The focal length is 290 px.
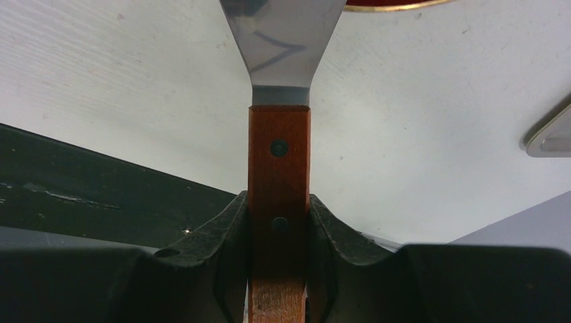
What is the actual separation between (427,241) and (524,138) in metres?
0.257

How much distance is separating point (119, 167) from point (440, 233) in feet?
1.546

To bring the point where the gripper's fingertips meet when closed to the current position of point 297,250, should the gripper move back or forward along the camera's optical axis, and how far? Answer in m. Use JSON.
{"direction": "back", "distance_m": 0.034}

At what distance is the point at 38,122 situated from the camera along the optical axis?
18.3 cm

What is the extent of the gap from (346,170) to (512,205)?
1.049 ft

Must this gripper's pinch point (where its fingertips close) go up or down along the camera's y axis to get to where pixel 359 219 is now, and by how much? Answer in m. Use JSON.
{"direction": "down", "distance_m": 0.056}

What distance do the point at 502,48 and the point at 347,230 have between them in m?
0.195

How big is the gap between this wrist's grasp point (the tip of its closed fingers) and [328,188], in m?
0.163

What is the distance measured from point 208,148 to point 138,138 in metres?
0.050

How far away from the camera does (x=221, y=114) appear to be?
20.3 cm

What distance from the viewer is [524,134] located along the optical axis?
0.285 meters

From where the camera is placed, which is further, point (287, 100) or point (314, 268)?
point (287, 100)

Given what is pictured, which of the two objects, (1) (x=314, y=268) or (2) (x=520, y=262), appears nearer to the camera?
(2) (x=520, y=262)

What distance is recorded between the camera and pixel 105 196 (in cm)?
25.1

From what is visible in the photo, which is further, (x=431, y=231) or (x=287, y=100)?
(x=431, y=231)

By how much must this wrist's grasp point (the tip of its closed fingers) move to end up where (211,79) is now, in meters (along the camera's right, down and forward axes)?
(-0.042, -0.069, 0.031)

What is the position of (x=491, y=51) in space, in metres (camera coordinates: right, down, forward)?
(0.143, -0.076, 0.199)

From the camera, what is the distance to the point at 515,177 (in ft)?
1.175

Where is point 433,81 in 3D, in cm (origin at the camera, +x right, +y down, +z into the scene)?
(10.9, -5.8, 21.2)

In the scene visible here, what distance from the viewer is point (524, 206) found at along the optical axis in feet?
1.446

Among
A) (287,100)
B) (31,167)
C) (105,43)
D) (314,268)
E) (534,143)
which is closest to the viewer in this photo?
(314,268)

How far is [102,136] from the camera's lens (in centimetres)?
20.1

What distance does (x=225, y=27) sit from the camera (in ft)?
0.514

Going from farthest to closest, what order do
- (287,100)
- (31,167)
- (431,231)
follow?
(431,231) → (31,167) → (287,100)

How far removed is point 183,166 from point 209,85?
8.5cm

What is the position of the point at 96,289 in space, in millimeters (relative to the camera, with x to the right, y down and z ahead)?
(-20, 14, 30)

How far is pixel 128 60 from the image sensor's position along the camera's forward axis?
161 mm
